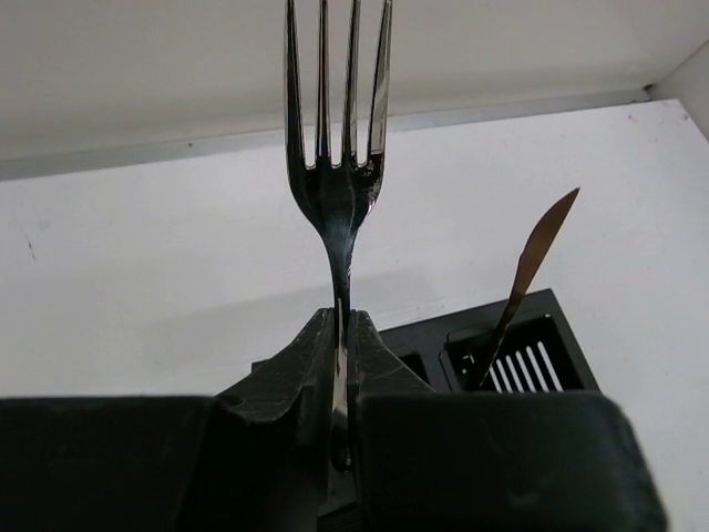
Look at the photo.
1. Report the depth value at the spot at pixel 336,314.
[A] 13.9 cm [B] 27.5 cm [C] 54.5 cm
A
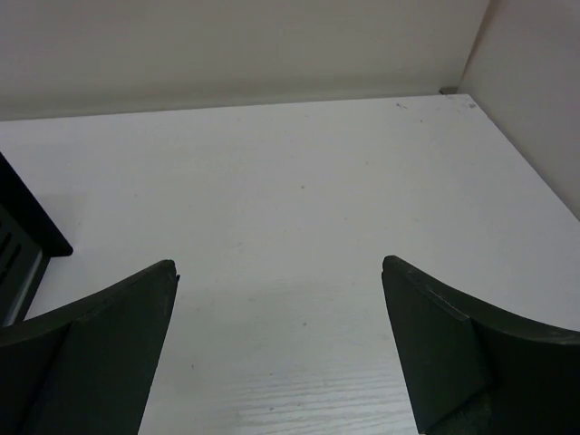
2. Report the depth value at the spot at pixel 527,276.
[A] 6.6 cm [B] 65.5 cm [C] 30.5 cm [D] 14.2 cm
C
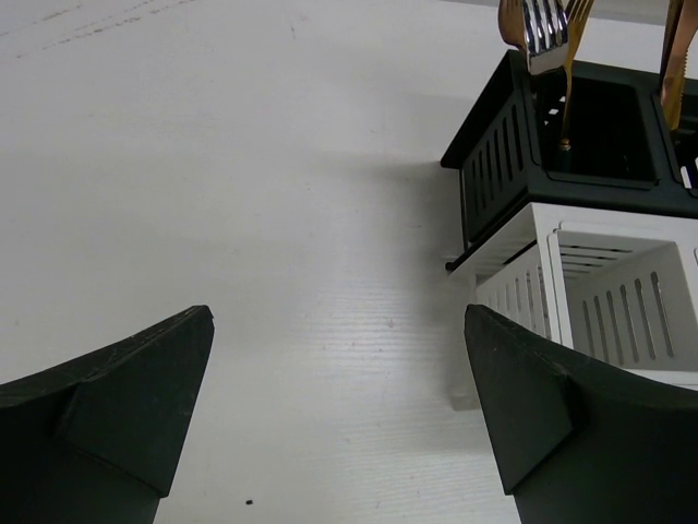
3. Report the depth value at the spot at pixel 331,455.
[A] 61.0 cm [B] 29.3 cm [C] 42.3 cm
B
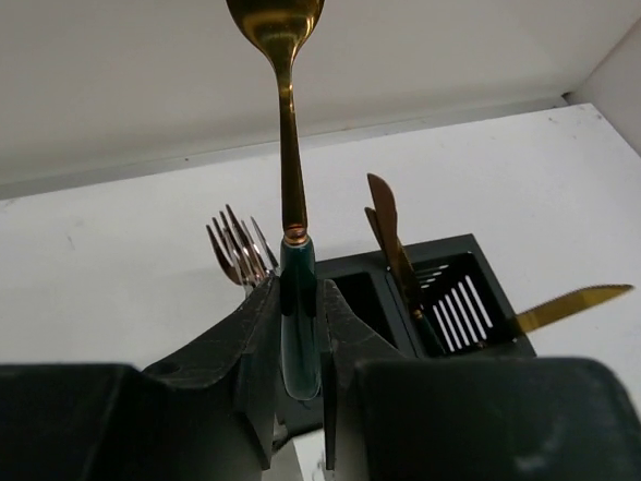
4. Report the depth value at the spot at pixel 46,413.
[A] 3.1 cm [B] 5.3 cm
A
